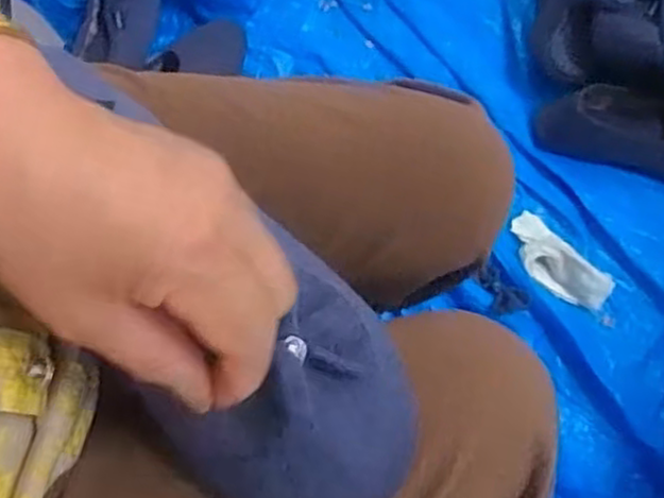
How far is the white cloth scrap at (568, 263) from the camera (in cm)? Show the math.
Opposite edges: (510, 225), (604, 303)
Real span ≈ 13.7 cm
Span in pixels = √((604 − 510)² + (303 − 225)²) = 122 px
Focal length ≈ 750 px
Depth = focal length × real span / span in pixels = 750 × 13.7 / 122 = 84.2 cm
